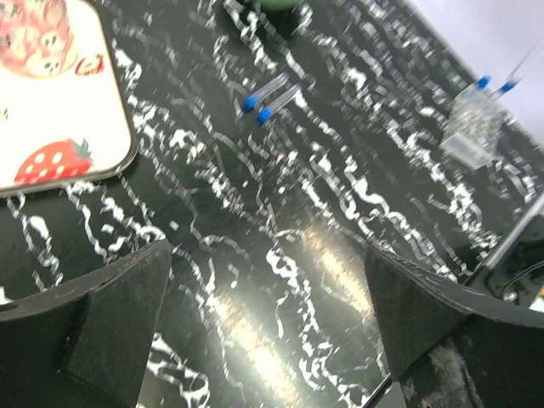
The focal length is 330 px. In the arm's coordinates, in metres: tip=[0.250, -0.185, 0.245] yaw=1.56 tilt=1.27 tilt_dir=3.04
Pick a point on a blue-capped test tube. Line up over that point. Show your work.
Blue-capped test tube: at (280, 80)
Going straight down, the gripper lands at: (209, 304)
Offset right in the image ≈ 0.077 m
Offset up in the image ≈ 0.329 m
Image right, in the arm's axes = (cos(yaw), sin(yaw)) = (cos(1.56), sin(1.56)) = (0.011, 1.000)
Image up, in the arm's axes = (-sin(yaw), cos(yaw)) = (-1.000, 0.011)
Move = offset right × image right + offset up × image up = 0.077 × (0.011, 1.000) + 0.329 × (-1.000, 0.011) = (-0.328, 0.081) m
New position = tip + move = (0.250, -0.185) + (-0.328, 0.081) = (-0.078, -0.104) m
Length of the move = √((-0.328)² + 0.081²) = 0.338 m
Lined up to begin with (within 0.02 m)? 0.338 ≥ 0.02, so no
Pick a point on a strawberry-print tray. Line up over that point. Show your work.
Strawberry-print tray: at (66, 132)
Going straight down, the gripper lands at: (209, 304)
Offset right in the image ≈ -0.179 m
Offset up in the image ≈ 0.180 m
Image right, in the arm's axes = (cos(yaw), sin(yaw)) = (cos(1.56), sin(1.56)) = (0.011, 1.000)
Image up, in the arm's axes = (-sin(yaw), cos(yaw)) = (-1.000, 0.011)
Move = offset right × image right + offset up × image up = -0.179 × (0.011, 1.000) + 0.180 × (-1.000, 0.011) = (-0.182, -0.177) m
New position = tip + move = (0.250, -0.185) + (-0.182, -0.177) = (0.068, -0.362) m
Length of the move = √((-0.182)² + (-0.177)²) = 0.254 m
Lined up to begin with (within 0.02 m)? 0.254 ≥ 0.02, so no
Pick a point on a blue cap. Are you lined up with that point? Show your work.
Blue cap: at (265, 114)
Going straight down, the gripper lands at: (209, 304)
Offset right in the image ≈ 0.053 m
Offset up in the image ≈ 0.254 m
Image right, in the arm's axes = (cos(yaw), sin(yaw)) = (cos(1.56), sin(1.56)) = (0.011, 1.000)
Image up, in the arm's axes = (-sin(yaw), cos(yaw)) = (-1.000, 0.011)
Move = offset right × image right + offset up × image up = 0.053 × (0.011, 1.000) + 0.254 × (-1.000, 0.011) = (-0.253, 0.056) m
New position = tip + move = (0.250, -0.185) + (-0.253, 0.056) = (-0.003, -0.129) m
Length of the move = √((-0.253)² + 0.056²) = 0.259 m
Lined up (within 0.02 m)? 0.259 ≥ 0.02, so no
